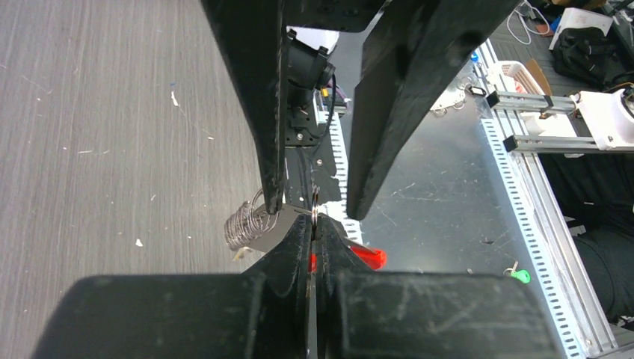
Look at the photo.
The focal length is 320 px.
Tell me the distance from the viewpoint to the spot at x=546, y=313. -> 56 cm
camera to the spot at x=291, y=198 distance pls -> 51 cm
Depth-wise, the spot at x=277, y=197 or the spot at x=36, y=234: which comes first? -> The spot at x=277, y=197
What is the distance between the spot at x=277, y=197 and the spot at x=356, y=81, measured point to point? -> 56 cm
What is the depth value of the spot at x=573, y=312? -> 58 cm
Say the depth of the spot at x=356, y=81. -> 64 cm
